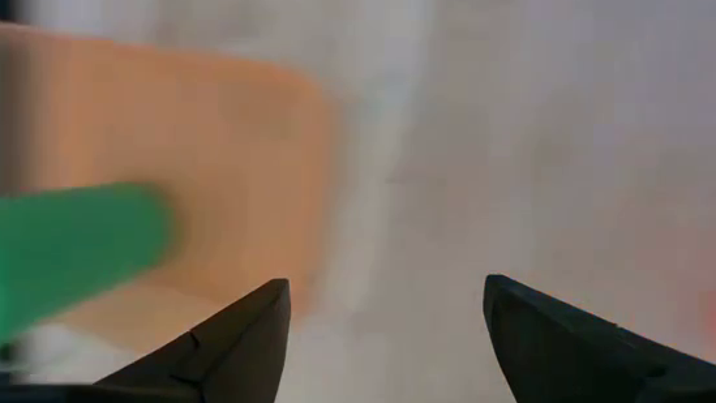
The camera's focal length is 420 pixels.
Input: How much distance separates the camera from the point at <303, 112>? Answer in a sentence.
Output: In camera coordinates, the point at <303, 112> has a depth of 278 millimeters.
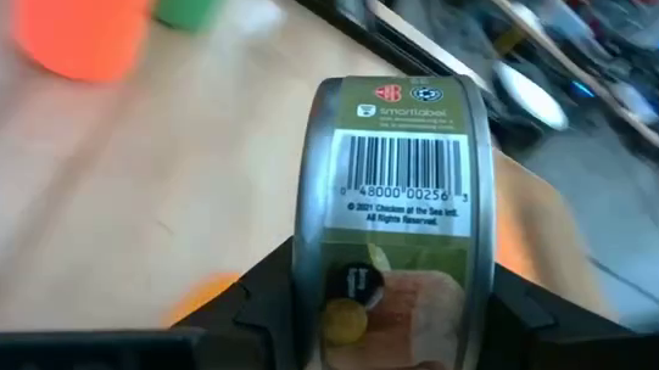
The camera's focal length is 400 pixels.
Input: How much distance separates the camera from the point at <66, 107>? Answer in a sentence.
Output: In camera coordinates, the point at <66, 107> has a depth of 262 millimeters.
